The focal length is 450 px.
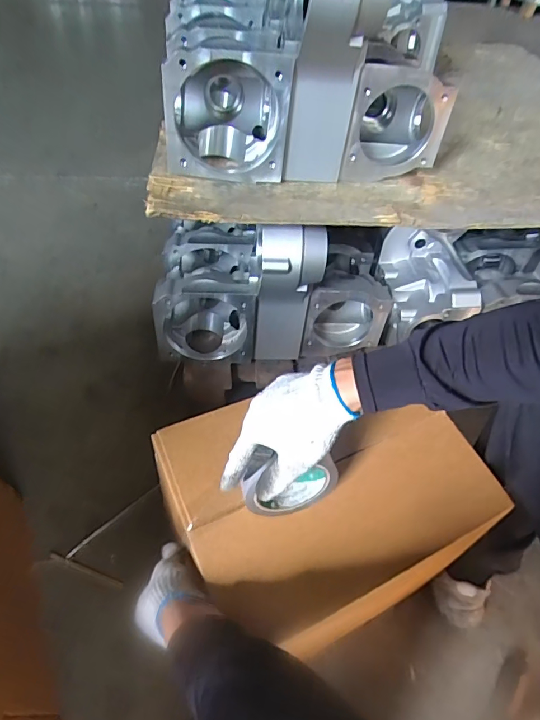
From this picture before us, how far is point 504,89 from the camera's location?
1.055 metres

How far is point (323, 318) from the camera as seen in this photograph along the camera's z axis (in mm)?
986

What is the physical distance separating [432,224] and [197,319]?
1.663ft

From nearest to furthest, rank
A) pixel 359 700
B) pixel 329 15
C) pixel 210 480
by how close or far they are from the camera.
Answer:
pixel 210 480, pixel 329 15, pixel 359 700

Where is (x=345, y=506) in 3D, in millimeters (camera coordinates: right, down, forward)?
(91, 177, 541)

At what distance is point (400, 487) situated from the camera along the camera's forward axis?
56.3cm

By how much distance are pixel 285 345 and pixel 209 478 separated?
45.7 cm

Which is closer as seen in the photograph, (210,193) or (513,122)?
(210,193)

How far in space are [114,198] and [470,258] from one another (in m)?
1.179

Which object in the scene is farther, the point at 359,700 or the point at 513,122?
the point at 513,122

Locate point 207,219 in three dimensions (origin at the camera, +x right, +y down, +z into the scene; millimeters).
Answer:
(-96, -215, 677)

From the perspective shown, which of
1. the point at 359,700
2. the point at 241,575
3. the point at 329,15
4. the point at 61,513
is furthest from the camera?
the point at 61,513

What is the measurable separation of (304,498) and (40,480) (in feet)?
2.053

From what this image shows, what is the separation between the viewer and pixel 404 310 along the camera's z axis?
885mm

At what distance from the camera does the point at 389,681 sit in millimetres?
690

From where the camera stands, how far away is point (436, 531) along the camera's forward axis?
53.5cm

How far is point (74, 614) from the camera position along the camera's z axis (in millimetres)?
724

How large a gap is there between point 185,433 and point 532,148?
85.1 centimetres

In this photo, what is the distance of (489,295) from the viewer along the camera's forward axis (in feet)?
2.812

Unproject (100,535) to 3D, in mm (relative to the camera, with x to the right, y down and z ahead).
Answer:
(-307, 317, 806)

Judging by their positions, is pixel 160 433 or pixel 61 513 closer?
pixel 160 433

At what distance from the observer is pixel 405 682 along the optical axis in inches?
27.31

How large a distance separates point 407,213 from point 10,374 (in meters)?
0.914
